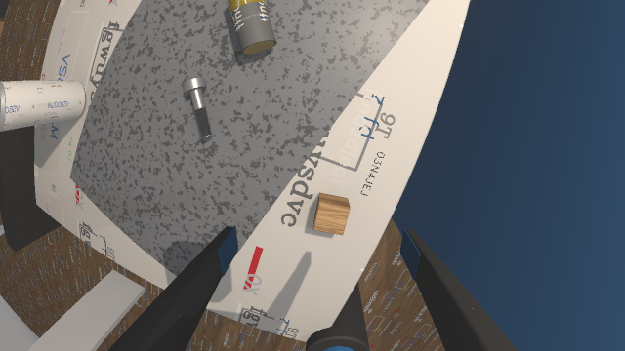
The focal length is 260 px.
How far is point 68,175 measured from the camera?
27.6 cm

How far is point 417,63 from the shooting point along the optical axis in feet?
0.750

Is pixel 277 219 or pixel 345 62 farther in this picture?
pixel 277 219

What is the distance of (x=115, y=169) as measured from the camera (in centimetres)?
26.7

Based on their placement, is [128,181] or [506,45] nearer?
[128,181]

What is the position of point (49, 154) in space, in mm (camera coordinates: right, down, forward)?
(-420, -33, 270)

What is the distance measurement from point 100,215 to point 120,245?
0.171ft

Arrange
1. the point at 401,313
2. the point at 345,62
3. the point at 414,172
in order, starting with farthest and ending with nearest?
the point at 401,313 > the point at 414,172 > the point at 345,62

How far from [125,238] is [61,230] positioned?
6.427 feet

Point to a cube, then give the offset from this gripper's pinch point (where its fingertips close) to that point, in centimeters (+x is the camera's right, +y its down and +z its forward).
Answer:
(331, 214), offset (1.4, 0.6, 12.2)

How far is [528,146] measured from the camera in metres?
0.413

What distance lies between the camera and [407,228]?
0.872 meters

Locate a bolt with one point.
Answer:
[198, 102]

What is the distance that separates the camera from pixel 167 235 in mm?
285

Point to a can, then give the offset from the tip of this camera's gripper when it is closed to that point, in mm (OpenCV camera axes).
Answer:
[39, 102], offset (-302, -109, 52)

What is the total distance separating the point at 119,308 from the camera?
1107 mm

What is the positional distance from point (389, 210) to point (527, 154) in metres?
0.396

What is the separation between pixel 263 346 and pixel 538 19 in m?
2.003

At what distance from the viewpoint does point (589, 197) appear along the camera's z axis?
240mm

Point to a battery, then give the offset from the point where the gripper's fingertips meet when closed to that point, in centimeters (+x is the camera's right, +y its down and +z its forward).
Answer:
(252, 25), offset (-5.4, -15.7, 7.8)

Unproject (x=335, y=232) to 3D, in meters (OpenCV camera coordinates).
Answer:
(0.022, 0.054, 0.243)
